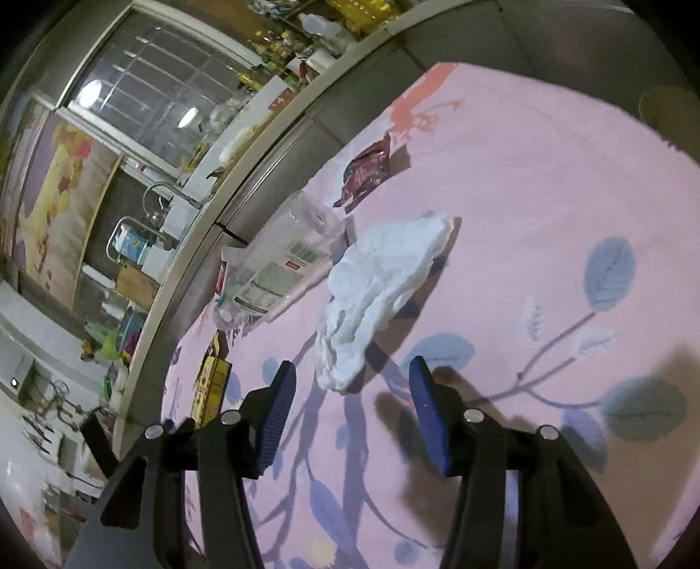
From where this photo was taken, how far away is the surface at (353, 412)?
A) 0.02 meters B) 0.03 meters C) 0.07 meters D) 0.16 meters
D
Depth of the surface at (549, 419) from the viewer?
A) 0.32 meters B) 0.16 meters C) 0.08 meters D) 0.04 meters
C
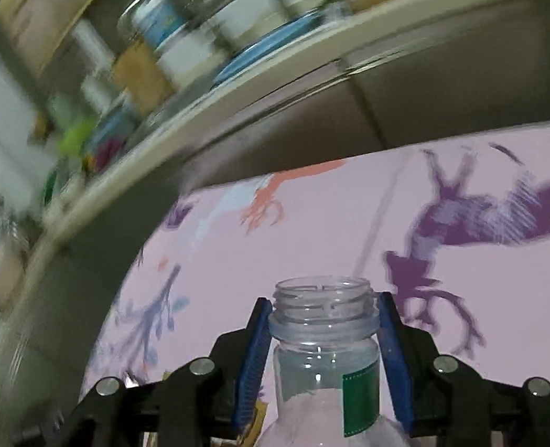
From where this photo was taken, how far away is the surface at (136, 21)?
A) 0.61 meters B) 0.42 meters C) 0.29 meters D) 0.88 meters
D
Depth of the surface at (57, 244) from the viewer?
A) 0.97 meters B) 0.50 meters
A
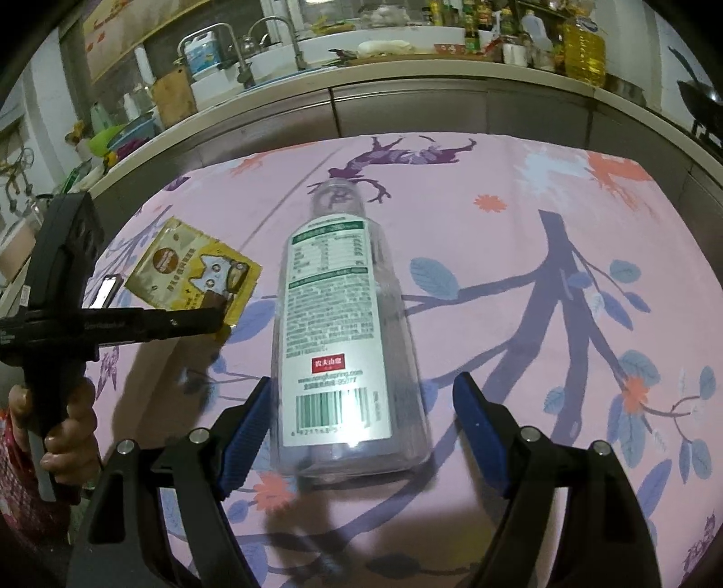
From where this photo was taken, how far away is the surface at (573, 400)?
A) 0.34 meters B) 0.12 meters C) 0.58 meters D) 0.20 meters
B
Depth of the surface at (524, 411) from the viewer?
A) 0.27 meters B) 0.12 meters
B
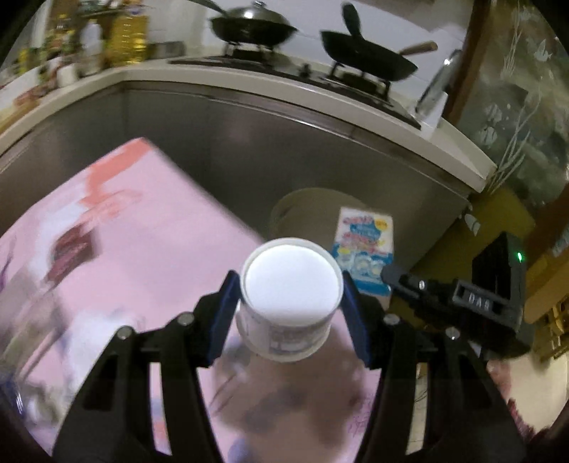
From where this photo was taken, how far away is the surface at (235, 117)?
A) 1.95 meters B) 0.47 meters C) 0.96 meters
B
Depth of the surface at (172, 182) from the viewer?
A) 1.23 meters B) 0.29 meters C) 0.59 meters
B
